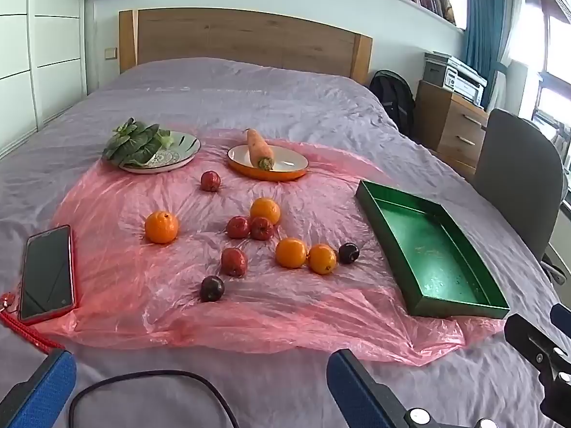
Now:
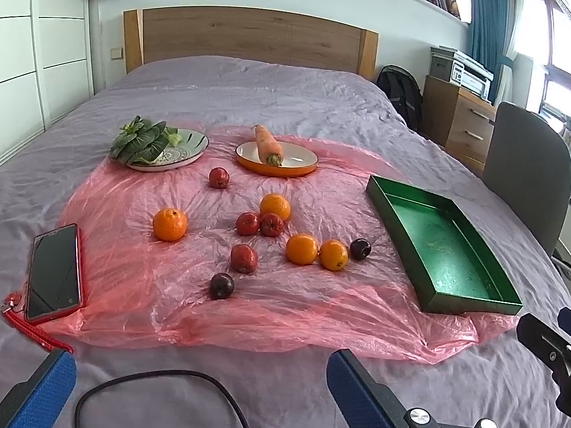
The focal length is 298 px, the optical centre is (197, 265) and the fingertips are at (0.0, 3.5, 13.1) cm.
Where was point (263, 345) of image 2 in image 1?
[252, 347]
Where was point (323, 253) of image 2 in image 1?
[312, 257]
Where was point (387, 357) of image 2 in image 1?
[373, 359]
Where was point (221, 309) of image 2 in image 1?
[212, 312]
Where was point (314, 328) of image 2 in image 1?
[302, 330]
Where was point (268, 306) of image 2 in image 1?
[257, 309]
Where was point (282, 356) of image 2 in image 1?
[270, 357]
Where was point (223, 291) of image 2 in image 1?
[213, 293]
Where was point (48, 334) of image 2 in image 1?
[41, 335]
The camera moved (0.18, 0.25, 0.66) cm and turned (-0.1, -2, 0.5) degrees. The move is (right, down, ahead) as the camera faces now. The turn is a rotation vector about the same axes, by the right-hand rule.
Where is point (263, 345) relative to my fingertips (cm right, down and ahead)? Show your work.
Match in image 1: (252, 347)
Lens distortion: small
With the camera's turn undone = (252, 347) rotated by (0.1, 2, -0.5) degrees = (264, 346)
Disparity in x = 264 - 263 = 1 px, too small to triangulate
Depth by eye ≈ 24.7 cm
Right of the camera ≈ 5.7 cm
Down from the camera ≈ 6.9 cm
From the fingertips = (right, down, depth) - fingertips = (5.7, 6.9, 24.7) - (0.0, 3.5, 13.1) = (5.7, 3.4, 11.6) cm
Would the fingertips close on that exact spot? no
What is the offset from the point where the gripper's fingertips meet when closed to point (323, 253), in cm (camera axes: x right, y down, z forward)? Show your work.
Match in image 1: (312, 257)
Lens distortion: small
With the camera's turn undone = (312, 257) rotated by (0.1, 2, -0.5) degrees = (324, 255)
Disparity in y = 255 - 253 = 2 px, too small to triangulate
Depth by eye ≈ 34.5 cm
Right of the camera ≈ 15.5 cm
Down from the camera ≈ -1.4 cm
From the fingertips = (right, down, depth) - fingertips = (15.5, -1.4, 34.5) - (0.0, 3.5, 13.1) = (15.5, -4.9, 21.4) cm
Would the fingertips close on that exact spot? no
